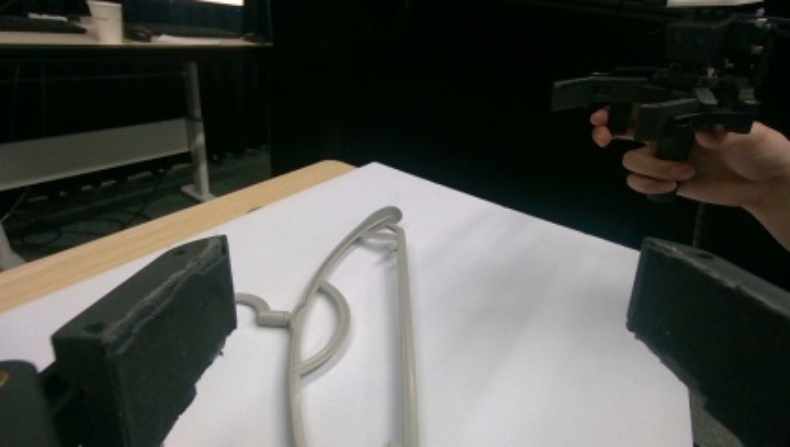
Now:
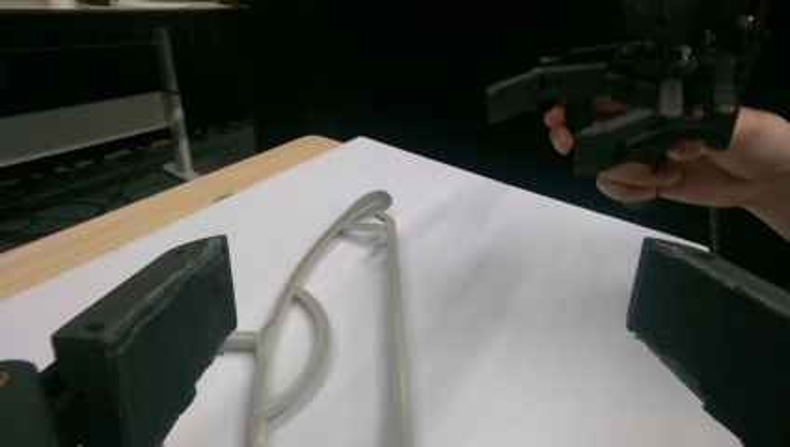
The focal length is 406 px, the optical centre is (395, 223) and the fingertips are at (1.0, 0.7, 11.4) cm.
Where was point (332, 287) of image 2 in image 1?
[349, 284]
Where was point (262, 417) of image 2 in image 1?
[297, 373]
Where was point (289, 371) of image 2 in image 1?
[317, 343]
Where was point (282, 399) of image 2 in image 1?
[312, 361]
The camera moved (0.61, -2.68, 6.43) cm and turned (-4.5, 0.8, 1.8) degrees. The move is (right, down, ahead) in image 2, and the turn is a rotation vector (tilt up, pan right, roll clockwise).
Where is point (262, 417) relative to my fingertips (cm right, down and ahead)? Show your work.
Match in image 1: (297, 373)
Lens distortion: small
Without the rotation = (297, 373) rotated by (4.5, -0.8, -1.8) degrees = (298, 341)
Shift in y = 341 − 417 = -76 px
Pixels from centre = 341 − 223 = 118 px
Depth = (focal length × move down − pixels from centre × move ahead) ÷ shift = (406 × (-2.68) − 118 × 6.43) ÷ (-76) = (-1088.08 − 758.74) ÷ (-76) = -1846.82 ÷ (-76) = 24.3 cm
Right of the camera = (x − centre x) × depth ÷ focal length = (262 − 395) × 24.3 ÷ 406 = -8.0 cm
Down from the camera = (y − centre y) × depth ÷ focal length = (417 − 223) × 24.3 ÷ 406 = 11.6 cm
Offset = (right, down, depth) − fingertips = (-8.0, 11.6, 24.3) − (1.0, 0.7, 11.4) = (-9.0, 10.9, 12.9) cm
Between the fingers? no
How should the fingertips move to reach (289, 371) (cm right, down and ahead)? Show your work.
Match in image 1: (317, 343)
Lens distortion: small
Without the rotation = (317, 343) rotated by (4.5, -0.8, -1.8) degrees = (316, 312)
Shift in y = 312 − 371 = -59 px
Pixels from centre = 312 − 223 = 89 px
Depth = (focal length × move down − pixels from centre × move ahead) ÷ shift = (406 × (-2.68) − 89 × 6.43) ÷ (-59) = (-1088.08 − 572.27) ÷ (-59) = -1660.35 ÷ (-59) = 28.1 cm
Right of the camera = (x − centre x) × depth ÷ focal length = (289 − 395) × 28.1 ÷ 406 = -7.3 cm
Down from the camera = (y − centre y) × depth ÷ focal length = (371 − 223) × 28.1 ÷ 406 = 10.2 cm
Offset = (right, down, depth) − fingertips = (-7.3, 10.2, 28.1) − (1.0, 0.7, 11.4) = (-8.3, 9.5, 16.7) cm
Between the fingers? no
